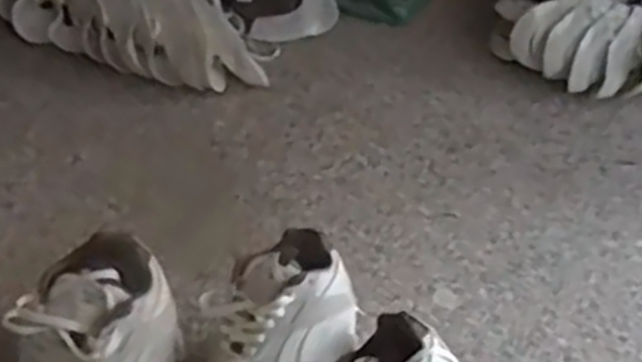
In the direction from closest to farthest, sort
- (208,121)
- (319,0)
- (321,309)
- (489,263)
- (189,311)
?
(321,309)
(189,311)
(489,263)
(208,121)
(319,0)

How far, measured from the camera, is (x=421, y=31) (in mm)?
1554

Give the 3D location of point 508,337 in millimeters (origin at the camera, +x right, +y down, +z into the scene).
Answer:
(235, 196, 1076)

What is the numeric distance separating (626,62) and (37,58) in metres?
0.96

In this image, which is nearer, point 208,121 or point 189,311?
point 189,311

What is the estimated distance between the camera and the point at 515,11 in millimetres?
1522

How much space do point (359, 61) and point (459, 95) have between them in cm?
18.5

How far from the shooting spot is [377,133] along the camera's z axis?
1.34 meters

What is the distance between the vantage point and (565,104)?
1454mm

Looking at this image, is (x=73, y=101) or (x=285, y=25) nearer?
(x=73, y=101)

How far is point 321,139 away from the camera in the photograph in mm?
1311

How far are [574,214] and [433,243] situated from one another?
0.23 meters

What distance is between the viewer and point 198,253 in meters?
1.11

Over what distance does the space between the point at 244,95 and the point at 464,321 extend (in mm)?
513

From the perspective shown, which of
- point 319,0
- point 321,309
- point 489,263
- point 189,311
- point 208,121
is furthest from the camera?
point 319,0

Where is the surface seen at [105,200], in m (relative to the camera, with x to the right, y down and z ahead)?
(-0.285, 0.025, 1.173)

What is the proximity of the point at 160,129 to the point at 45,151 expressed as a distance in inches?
6.44

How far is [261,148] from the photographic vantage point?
127.9 centimetres

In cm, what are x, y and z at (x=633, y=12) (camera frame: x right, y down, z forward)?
(54.1, -29.1, 144.2)

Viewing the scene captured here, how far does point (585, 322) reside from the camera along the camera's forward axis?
110.6 centimetres

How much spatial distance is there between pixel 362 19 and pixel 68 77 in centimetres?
51.8

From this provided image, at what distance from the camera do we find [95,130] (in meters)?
1.28
